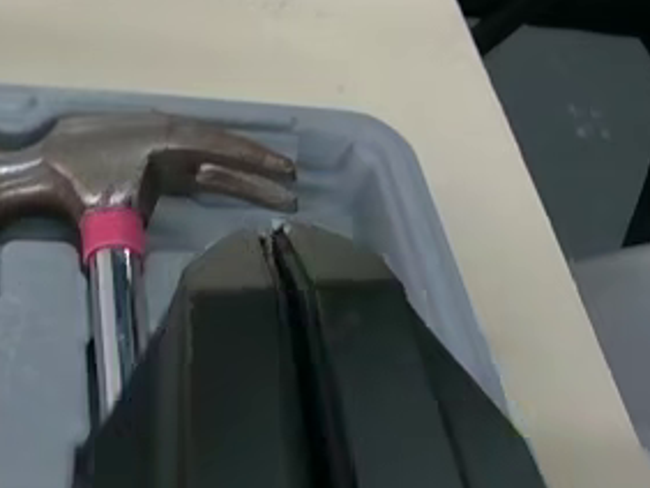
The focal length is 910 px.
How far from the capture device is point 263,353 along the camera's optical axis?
0.070 meters

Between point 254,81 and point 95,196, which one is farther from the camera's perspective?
point 254,81

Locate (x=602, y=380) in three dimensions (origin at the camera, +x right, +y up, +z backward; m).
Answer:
(0.061, -0.030, -0.214)

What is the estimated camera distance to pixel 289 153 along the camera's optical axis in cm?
19.2

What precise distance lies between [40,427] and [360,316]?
0.273 feet

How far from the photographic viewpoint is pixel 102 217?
0.164 meters

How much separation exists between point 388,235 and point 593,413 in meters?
0.060

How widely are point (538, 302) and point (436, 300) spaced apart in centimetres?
4.8

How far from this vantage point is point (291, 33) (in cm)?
25.7

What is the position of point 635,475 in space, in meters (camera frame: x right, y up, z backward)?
(0.064, -0.048, -0.201)

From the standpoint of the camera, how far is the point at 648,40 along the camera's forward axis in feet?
3.117

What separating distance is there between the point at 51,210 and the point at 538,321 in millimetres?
115

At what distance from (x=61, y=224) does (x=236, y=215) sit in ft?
0.120

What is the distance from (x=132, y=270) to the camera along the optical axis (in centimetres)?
16.1

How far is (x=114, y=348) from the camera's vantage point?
5.90 inches

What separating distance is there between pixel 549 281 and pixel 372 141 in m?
0.063

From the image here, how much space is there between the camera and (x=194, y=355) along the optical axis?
0.068 metres

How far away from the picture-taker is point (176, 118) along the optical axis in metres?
0.181

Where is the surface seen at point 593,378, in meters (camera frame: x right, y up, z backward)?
(0.059, -0.030, -0.214)

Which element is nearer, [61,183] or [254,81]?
[61,183]
